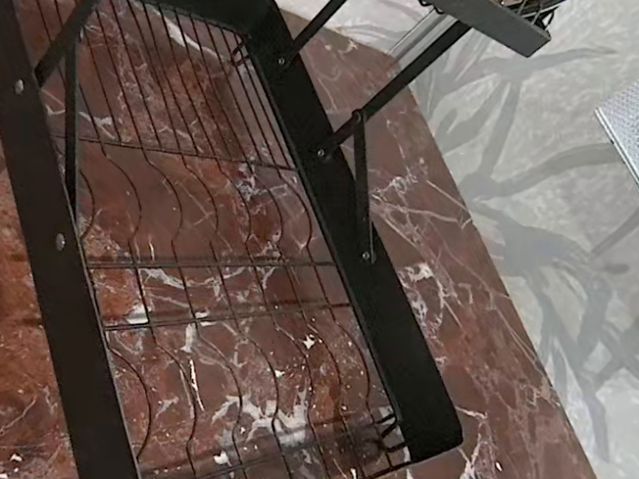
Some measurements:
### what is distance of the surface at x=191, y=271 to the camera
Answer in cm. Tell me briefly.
The surface at x=191, y=271 lies at roughly 47.1 cm from the camera.

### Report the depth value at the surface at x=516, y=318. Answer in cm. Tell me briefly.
Seen from the camera, the surface at x=516, y=318 lies at a depth of 84.0 cm.

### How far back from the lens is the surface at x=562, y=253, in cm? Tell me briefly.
Relative to the camera, the surface at x=562, y=253 sits at a depth of 88.0 cm.

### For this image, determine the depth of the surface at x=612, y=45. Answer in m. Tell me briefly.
From the viewpoint of this photo, the surface at x=612, y=45 is 0.860 m away.

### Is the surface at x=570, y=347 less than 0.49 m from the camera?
Nope.

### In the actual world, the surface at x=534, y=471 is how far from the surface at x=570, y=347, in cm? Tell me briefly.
From the surface at x=534, y=471 to the surface at x=570, y=347 it is 22.5 cm.

